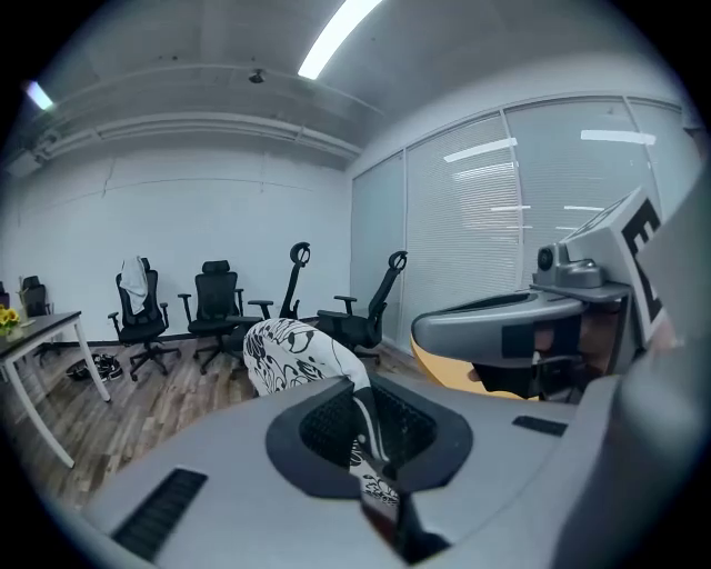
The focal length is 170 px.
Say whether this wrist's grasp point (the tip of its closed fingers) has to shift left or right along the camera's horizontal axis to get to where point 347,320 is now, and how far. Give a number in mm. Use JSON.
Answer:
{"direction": "left", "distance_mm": 109}

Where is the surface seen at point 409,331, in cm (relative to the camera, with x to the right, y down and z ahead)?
(56.5, 50.4, 177.6)

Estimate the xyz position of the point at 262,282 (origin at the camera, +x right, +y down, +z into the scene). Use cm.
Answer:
(-131.5, -4.7, 213.2)

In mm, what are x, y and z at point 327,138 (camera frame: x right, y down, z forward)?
(-405, -1941, 1760)

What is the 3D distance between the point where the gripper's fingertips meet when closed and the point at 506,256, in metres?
1.387

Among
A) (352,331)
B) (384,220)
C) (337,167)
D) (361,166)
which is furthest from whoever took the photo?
(337,167)

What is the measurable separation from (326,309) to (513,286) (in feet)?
7.623

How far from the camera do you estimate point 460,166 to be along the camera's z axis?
1.123 m

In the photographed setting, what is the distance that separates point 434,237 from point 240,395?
6.921 ft

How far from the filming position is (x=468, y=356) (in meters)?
0.091

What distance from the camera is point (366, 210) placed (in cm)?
218.8

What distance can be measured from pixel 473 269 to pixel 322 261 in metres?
1.996

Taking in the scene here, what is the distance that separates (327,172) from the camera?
93.72 inches

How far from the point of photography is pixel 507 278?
3.199ft

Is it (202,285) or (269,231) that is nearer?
(202,285)

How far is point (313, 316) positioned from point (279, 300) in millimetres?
560

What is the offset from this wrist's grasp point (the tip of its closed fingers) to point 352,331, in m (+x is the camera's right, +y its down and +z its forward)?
(-0.051, 0.309, 1.194)

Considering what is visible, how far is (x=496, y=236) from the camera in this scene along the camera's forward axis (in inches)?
39.72

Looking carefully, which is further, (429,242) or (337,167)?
(337,167)

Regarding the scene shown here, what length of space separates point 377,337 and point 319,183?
93.96 inches

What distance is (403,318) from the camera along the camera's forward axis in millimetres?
1829

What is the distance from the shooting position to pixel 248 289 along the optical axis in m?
2.038

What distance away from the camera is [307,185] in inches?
88.76

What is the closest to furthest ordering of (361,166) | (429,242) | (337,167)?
(429,242) → (361,166) → (337,167)

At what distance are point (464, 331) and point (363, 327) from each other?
137.1cm

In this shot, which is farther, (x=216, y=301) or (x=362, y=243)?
(x=362, y=243)

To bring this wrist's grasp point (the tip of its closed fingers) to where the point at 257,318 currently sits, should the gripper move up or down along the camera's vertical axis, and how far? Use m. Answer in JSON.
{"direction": "down", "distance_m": 0.159}
